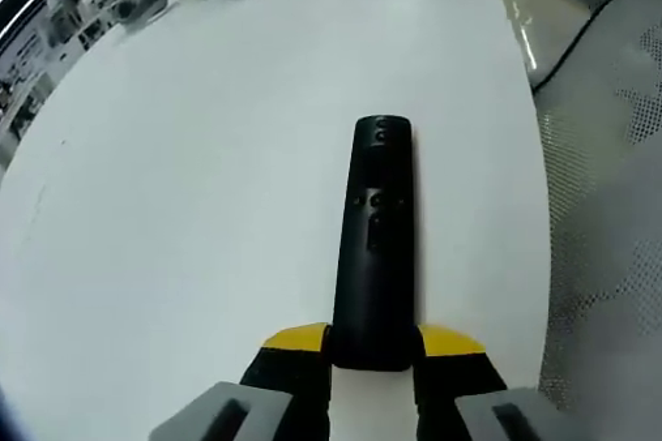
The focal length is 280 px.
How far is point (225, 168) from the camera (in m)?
0.182
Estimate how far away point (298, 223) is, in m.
0.163
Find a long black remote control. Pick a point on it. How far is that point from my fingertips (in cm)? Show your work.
Where the fingertips would meet: at (368, 291), depth ≈ 12.4 cm
Long black remote control: at (374, 325), depth ≈ 10.4 cm
Ahead = object depth - fingertip depth = 10.4 - 12.4 = -2.0 cm
Right of the fingertips ≈ 0.2 cm
Down from the fingertips ≈ 0.7 cm
Distance = √(ahead² + right² + down²) = √((-2.0)² + 0.2² + 0.7²) = 2.1 cm
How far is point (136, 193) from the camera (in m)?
0.171
